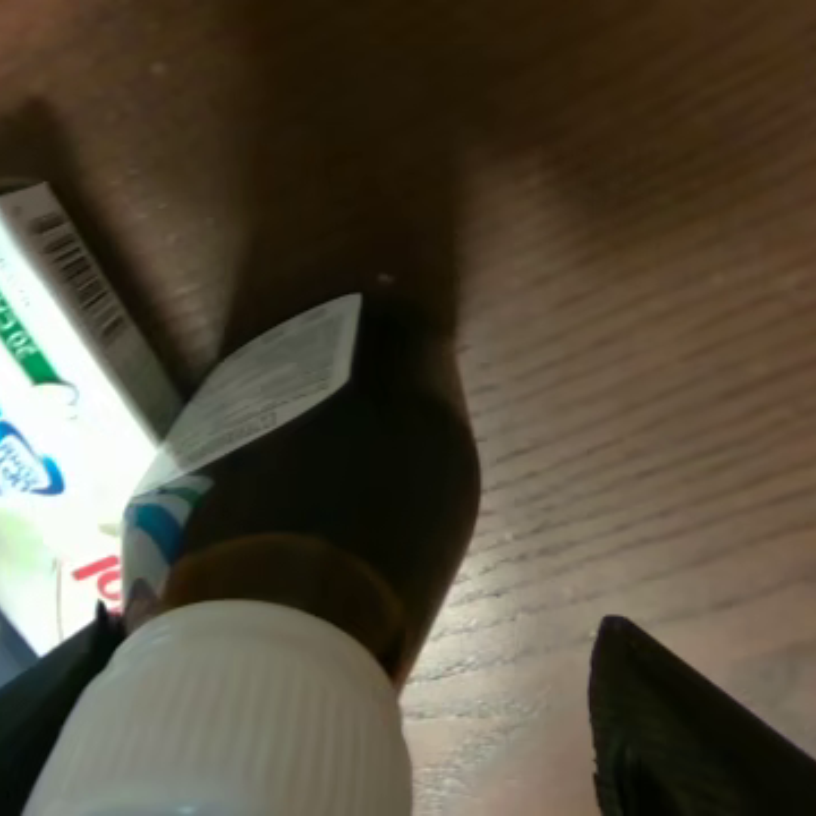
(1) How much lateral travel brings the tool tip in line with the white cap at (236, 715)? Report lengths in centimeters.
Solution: left: 0.9
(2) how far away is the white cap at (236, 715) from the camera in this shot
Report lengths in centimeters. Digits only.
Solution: 5.6
